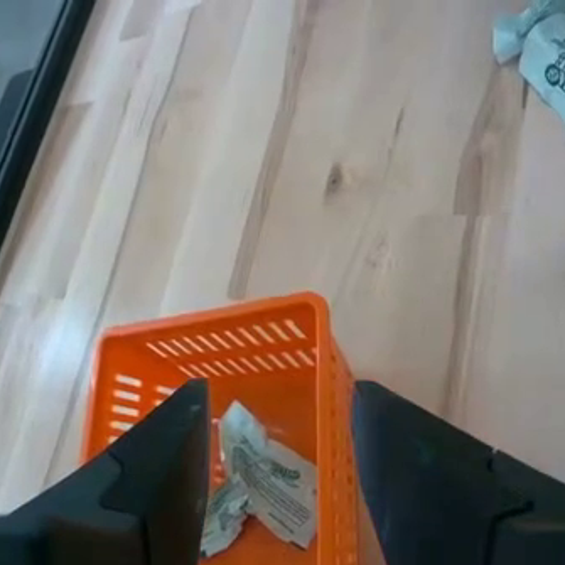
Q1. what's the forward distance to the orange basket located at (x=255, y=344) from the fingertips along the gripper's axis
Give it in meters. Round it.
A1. 0.11 meters.

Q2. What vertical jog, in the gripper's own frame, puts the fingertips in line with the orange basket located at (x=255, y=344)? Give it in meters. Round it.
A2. Down 0.04 meters.

